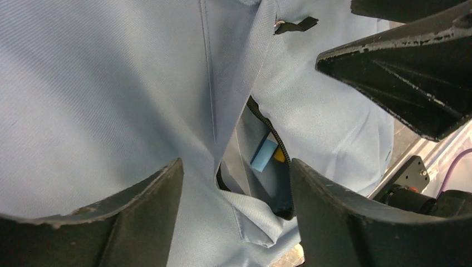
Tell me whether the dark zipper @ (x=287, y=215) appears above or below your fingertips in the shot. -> Below.
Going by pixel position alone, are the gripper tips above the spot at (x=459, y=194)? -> Yes.
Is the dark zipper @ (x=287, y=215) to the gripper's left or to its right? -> Right.
